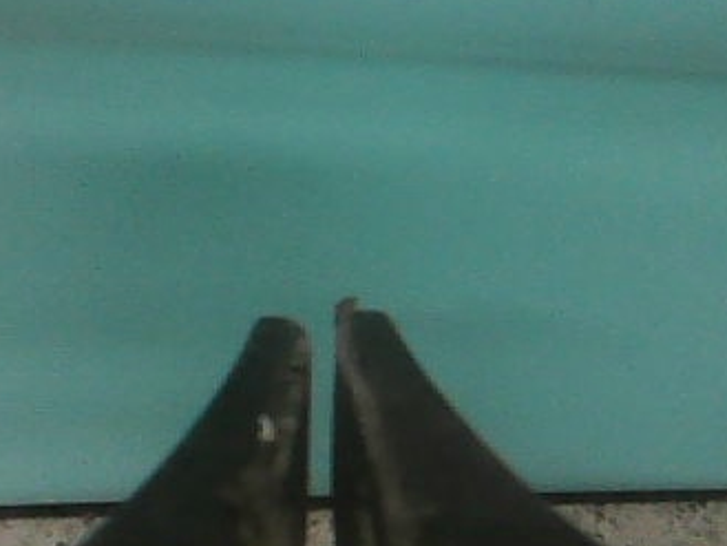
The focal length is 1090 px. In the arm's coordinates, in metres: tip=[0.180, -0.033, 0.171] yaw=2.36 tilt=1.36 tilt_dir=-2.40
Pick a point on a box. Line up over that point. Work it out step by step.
Box: pixel (272, 248)
Spot straight below the gripper: below the picture
Offset right in the picture ≈ -0.005 m
Offset up in the picture ≈ 0.037 m
Picture right, in the arm's axes = (cos(yaw), sin(yaw)) = (cos(2.36), sin(2.36)) = (-0.710, 0.704)
Picture up, in the arm's axes = (-sin(yaw), cos(yaw)) = (-0.704, -0.710)
Move = offset right × picture right + offset up × picture up = -0.005 × (-0.710, 0.704) + 0.037 × (-0.704, -0.710) = (-0.022, -0.030) m
Target = tip + move = (0.180, -0.033) + (-0.022, -0.030) = (0.158, -0.063) m
Distance to move = √((-0.022)² + (-0.030)²) = 0.037 m
Lined up already (within 0.02 m)? 0.037 ≥ 0.02, so no
